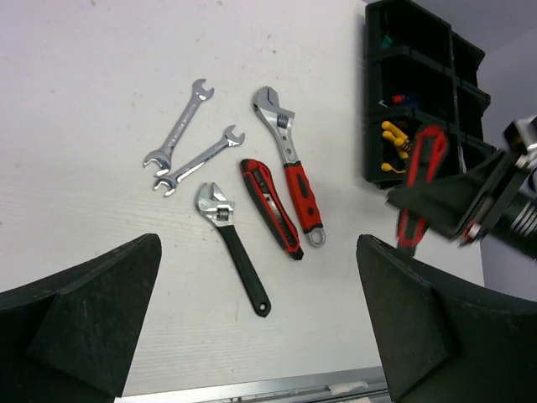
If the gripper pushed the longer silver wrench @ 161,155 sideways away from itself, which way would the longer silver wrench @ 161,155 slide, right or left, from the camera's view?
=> Left
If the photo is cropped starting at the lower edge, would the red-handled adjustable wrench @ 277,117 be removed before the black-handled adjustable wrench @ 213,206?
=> No
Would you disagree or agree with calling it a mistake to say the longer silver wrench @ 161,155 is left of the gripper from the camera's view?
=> Disagree
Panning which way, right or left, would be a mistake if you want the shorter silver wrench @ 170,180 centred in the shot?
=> Right
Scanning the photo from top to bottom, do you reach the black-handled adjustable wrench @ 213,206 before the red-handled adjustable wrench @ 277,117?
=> No
